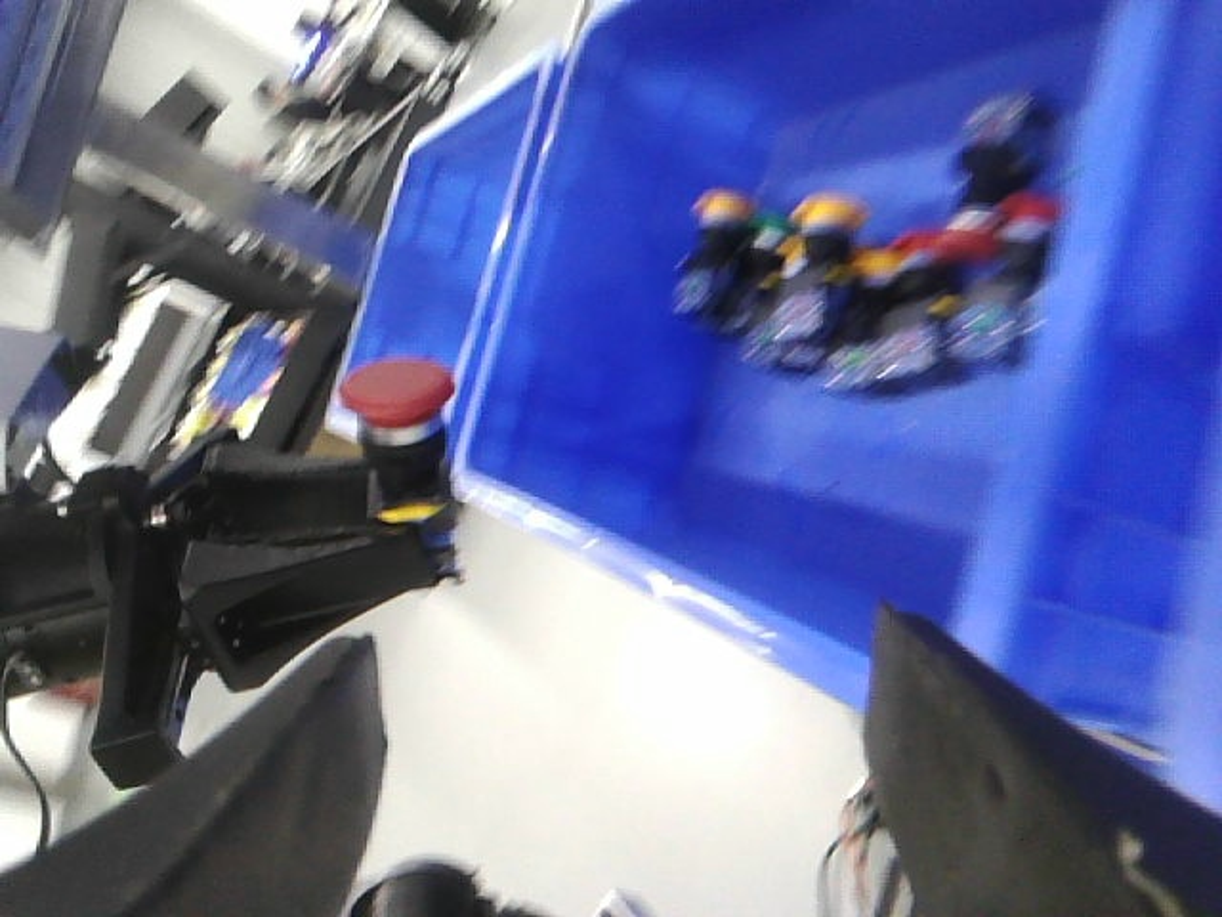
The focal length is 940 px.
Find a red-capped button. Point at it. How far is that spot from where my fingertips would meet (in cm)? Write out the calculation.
Where the fingertips would meet: pixel (629, 694), depth ≈ 11.7 cm
Red-capped button: pixel (392, 392), depth ≈ 30.6 cm
Forward = object depth − fingertip depth = 30.6 − 11.7 = 18.9 cm
Right of the fingertips ≈ -7.2 cm
Down from the fingertips ≈ -4.6 cm
Total distance = √(forward² + right² + down²) = √(18.9² + (-7.2)² + (-4.6)²) = 20.7 cm
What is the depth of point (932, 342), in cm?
45.8
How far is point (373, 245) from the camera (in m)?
1.058
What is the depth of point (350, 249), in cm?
105.2
